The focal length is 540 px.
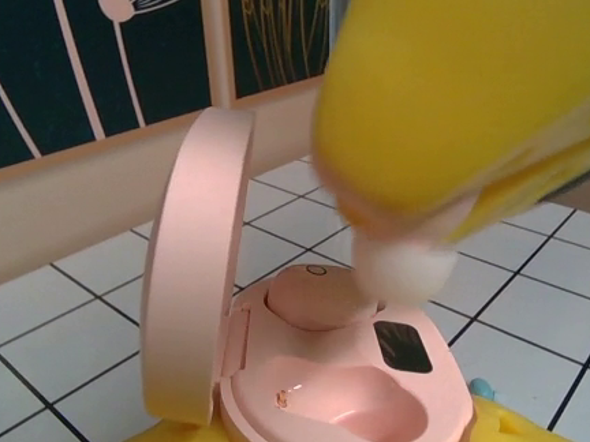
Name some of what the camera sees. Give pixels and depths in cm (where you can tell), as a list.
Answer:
- seated earbud (313,296): 9.6 cm
- empty well (363,401): 8.3 cm
- charging case (343,422)

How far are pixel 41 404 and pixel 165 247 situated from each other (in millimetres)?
414

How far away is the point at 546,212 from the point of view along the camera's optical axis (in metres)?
0.667

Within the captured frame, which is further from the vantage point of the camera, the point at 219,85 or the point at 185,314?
the point at 219,85

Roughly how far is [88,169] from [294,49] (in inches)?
14.24

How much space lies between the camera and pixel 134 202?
2.208 feet

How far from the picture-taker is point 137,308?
20.36 inches

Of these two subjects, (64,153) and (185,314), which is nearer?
(185,314)

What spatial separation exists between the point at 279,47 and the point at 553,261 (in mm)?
477

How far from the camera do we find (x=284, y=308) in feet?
0.315

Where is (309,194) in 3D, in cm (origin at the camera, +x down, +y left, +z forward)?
(-3.6, -2.0, 73.9)

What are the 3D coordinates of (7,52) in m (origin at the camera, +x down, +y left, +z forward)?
(-0.158, 0.269, 0.525)

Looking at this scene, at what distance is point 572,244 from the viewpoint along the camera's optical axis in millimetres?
595

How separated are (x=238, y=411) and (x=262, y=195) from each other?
667 millimetres

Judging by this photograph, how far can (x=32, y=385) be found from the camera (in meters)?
0.433

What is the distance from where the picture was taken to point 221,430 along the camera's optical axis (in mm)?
76

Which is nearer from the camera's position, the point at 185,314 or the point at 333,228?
the point at 185,314

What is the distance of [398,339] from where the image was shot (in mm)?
94
